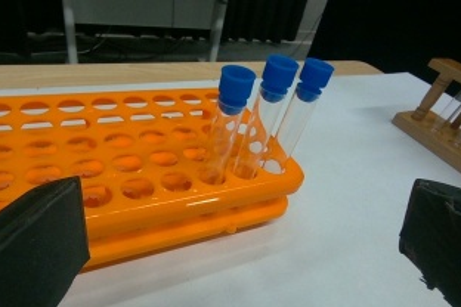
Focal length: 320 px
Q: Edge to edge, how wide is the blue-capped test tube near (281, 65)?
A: The breadth of the blue-capped test tube near (281, 65) is about 14 mm.
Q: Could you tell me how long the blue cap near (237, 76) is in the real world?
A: End to end, the blue cap near (237, 76) spans about 22 mm.
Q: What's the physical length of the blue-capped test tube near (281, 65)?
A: Measured along its longest side, the blue-capped test tube near (281, 65) is about 73 mm.
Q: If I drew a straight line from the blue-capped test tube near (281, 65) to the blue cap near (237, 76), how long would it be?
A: The blue-capped test tube near (281, 65) and the blue cap near (237, 76) sit about 23 mm from each other.
